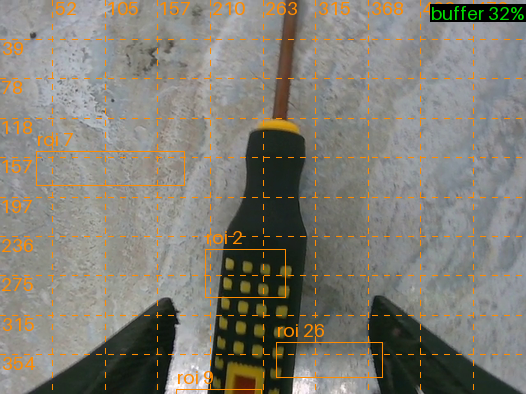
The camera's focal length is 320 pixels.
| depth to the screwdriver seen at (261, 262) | 3.5 in. |
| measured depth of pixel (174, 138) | 4.7 in. |
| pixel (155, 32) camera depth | 4.7 in. |
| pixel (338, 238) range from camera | 4.3 in. |
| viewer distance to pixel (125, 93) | 4.8 in. |
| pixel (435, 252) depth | 4.1 in. |
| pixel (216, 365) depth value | 3.6 in. |
